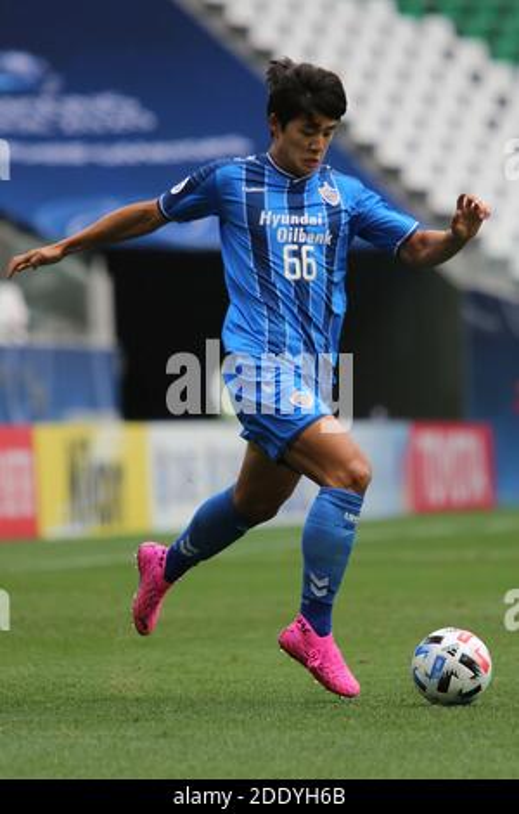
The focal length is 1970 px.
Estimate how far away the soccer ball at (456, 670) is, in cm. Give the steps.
Edges: (411, 665), (492, 665)
Real size ~ 28.1 cm
Size in the image = 492 - 411 = 81 px
Depth = focal length * real size / size in the image = 1970 * 28.1 / 81 = 683.4 cm
